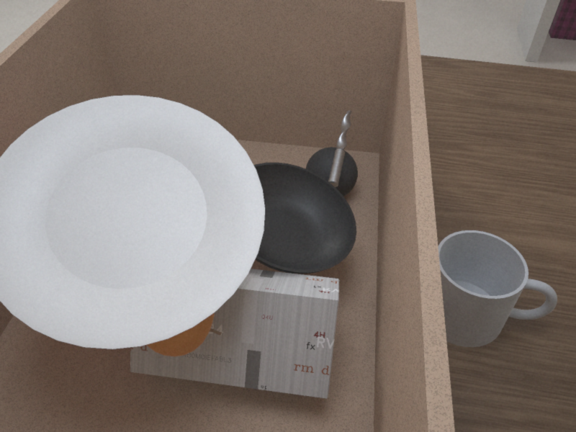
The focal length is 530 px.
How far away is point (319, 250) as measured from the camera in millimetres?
554

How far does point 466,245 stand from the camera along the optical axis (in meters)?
0.549

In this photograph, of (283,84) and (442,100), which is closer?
(283,84)

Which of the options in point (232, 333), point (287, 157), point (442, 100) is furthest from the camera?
point (442, 100)

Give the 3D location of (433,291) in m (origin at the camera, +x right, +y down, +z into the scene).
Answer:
(0.085, 0.044, 0.308)

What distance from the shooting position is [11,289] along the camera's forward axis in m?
0.377

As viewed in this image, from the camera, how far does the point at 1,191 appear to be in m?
0.407

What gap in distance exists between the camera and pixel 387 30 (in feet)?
2.065

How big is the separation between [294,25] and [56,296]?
427 millimetres

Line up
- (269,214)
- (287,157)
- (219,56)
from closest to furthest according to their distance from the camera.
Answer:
(269,214) < (219,56) < (287,157)

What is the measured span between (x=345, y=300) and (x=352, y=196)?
6.61 inches

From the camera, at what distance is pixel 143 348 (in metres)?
0.463

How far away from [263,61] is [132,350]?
0.398m

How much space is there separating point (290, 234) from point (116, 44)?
14.14 inches

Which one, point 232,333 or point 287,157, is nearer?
point 232,333

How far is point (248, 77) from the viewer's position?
0.699 metres

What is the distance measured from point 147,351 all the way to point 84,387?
0.084 metres

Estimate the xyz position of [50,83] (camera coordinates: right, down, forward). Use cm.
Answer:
(-25.8, -14.4, 57.3)

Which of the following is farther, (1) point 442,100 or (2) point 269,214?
(1) point 442,100

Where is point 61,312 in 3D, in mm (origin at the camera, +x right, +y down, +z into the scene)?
(-161, 69, 376)

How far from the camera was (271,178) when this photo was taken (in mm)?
581

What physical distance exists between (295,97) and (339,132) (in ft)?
0.264

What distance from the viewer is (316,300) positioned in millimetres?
439
